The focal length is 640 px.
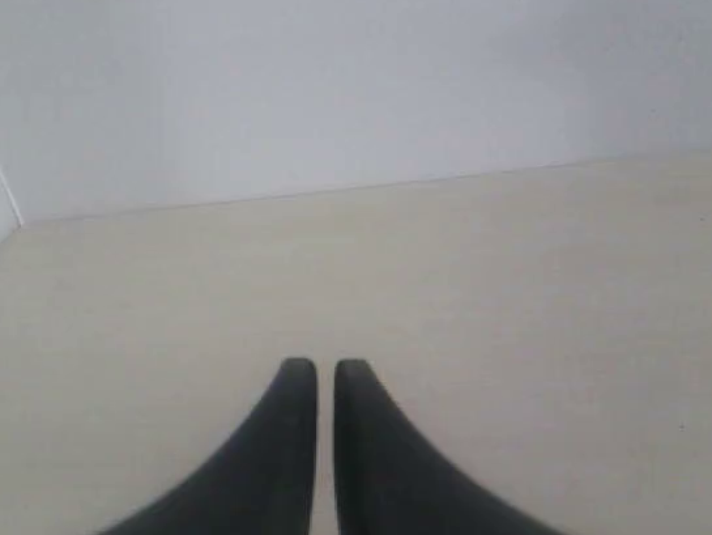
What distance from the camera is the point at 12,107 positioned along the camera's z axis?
1.952 feet

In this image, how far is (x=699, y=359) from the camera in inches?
15.38

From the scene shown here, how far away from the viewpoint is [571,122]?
0.605 meters

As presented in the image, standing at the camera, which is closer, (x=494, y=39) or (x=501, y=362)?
(x=501, y=362)

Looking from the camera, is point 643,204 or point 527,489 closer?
point 527,489

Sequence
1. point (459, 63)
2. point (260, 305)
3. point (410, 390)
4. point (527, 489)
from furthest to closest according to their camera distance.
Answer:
point (459, 63) → point (260, 305) → point (410, 390) → point (527, 489)

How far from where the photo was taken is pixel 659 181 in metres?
0.588

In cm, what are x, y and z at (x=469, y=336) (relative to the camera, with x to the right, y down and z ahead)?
(7.5, 4.6, 43.2)

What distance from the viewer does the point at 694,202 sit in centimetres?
55.0

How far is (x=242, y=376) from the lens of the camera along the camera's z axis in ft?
1.402

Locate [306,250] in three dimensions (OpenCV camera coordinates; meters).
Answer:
(-0.043, -0.015, 0.559)

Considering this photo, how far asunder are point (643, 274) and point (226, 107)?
0.381 meters

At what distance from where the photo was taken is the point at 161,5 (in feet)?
1.782

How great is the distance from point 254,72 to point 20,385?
0.322 meters

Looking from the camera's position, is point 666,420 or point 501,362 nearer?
point 666,420

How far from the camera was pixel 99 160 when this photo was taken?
62.5 cm

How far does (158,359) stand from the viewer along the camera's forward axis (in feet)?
1.490

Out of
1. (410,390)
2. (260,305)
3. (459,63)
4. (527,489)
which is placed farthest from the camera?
(459,63)

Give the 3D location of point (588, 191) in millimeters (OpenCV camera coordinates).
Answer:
(208, -68, 587)

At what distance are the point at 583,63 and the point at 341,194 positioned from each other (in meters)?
0.250

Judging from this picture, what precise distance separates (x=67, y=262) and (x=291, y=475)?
0.585 metres

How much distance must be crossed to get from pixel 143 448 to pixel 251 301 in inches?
5.95

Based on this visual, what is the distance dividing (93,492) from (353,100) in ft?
1.281
